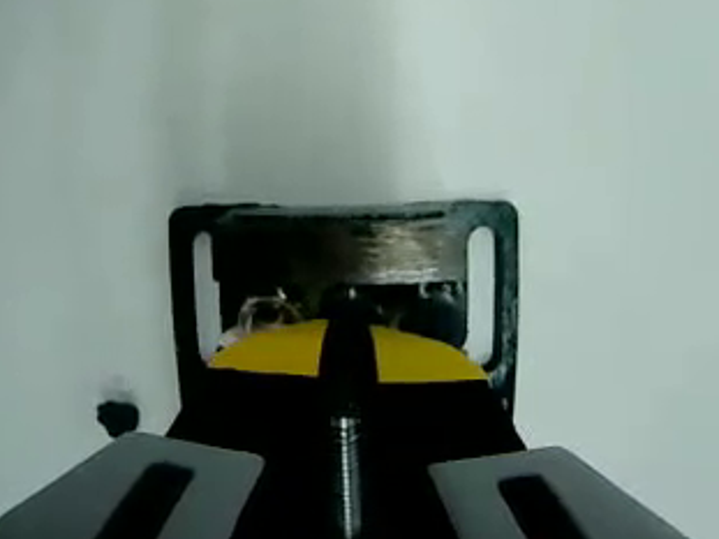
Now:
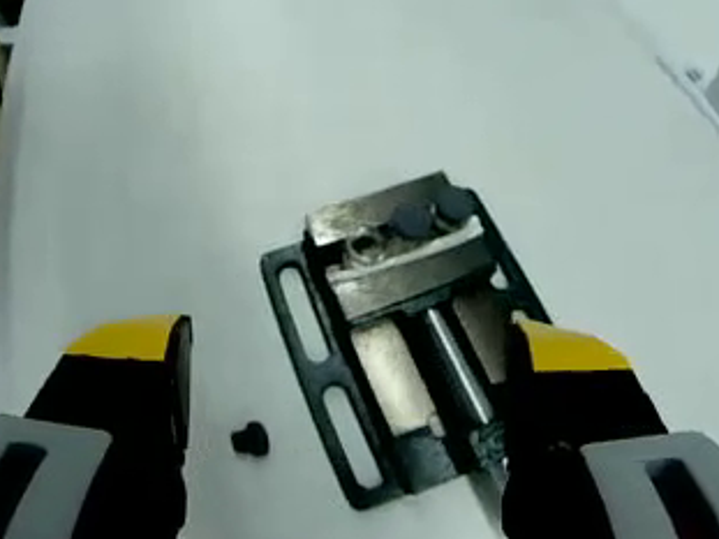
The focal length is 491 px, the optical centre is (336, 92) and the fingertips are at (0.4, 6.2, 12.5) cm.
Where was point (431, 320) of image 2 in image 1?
[338, 423]
